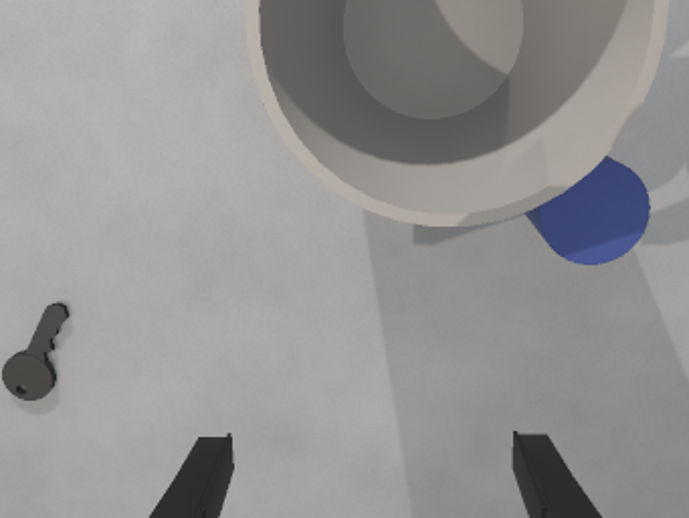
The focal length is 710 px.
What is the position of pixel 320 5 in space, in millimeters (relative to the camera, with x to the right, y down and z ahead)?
(-6, -68, 191)

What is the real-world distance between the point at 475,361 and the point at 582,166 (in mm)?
114

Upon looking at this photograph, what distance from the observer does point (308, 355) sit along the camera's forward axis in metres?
0.257

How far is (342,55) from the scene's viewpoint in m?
0.216

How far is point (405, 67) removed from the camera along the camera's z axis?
0.726 ft

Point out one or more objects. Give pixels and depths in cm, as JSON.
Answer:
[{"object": "cup", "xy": [455, 29], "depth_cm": 21.7}, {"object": "key", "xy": [35, 359], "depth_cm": 26.0}, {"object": "cylinder", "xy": [595, 215], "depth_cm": 19.2}]

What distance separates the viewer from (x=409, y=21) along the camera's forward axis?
0.712ft

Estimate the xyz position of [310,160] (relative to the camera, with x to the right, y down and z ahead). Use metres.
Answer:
(-0.008, -0.022, 0.157)

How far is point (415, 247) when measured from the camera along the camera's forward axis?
0.242m

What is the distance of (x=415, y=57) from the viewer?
0.220 metres

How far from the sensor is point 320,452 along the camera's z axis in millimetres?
268

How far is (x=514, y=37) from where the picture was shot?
0.217 metres
